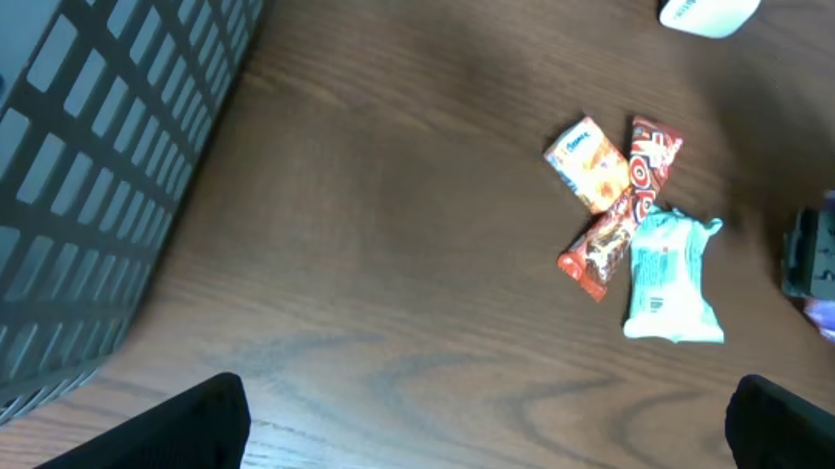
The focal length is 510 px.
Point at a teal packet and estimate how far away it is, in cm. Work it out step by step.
Position in the image: (671, 314)
Endpoints: (672, 341), (681, 214)
Apparent size = √((681 − 672)² + (341 − 214)²) = 127 px
Real size ≈ 11.2 cm
Depth = focal length × real size ÷ apparent size = 510 × 11.2 ÷ 127 = 45.0 cm
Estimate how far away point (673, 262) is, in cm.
44.1
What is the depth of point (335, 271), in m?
0.403
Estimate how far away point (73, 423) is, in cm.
34.3
